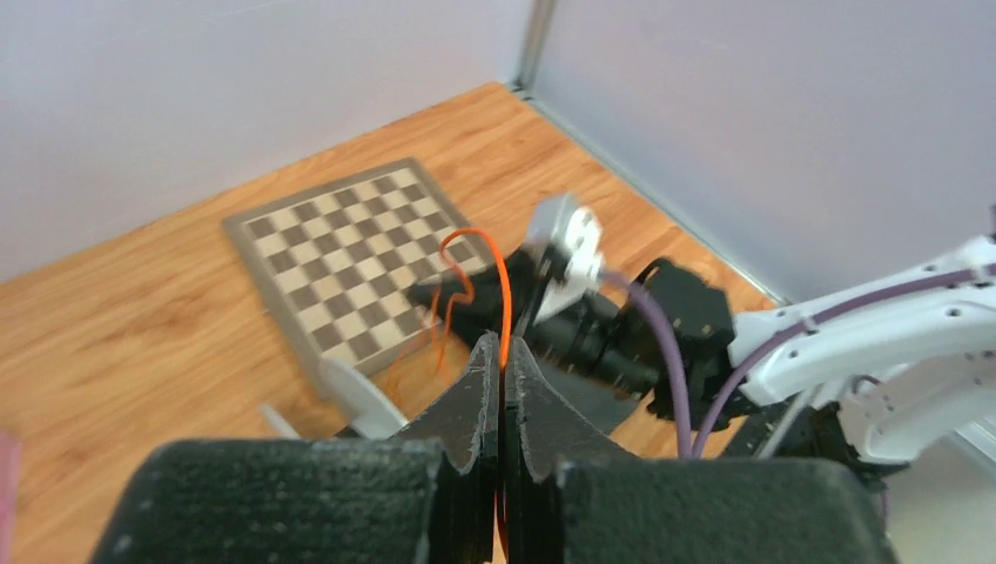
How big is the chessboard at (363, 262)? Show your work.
Actual span ≈ 28.4 cm
Opposite edges: (269, 312), (459, 213)
Span in pixels = √((459 − 269)² + (312 − 213)²) = 214 px
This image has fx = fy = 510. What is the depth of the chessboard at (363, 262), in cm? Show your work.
Distance from the camera = focal length × actual span ÷ span in pixels = 510 × 28.4 ÷ 214 = 67.7 cm
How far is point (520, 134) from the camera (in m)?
0.904
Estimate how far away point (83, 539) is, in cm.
45.4
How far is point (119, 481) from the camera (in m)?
0.484
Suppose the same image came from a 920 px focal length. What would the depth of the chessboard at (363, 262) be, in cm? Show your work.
Distance from the camera = focal length × actual span ÷ span in pixels = 920 × 28.4 ÷ 214 = 122.1 cm
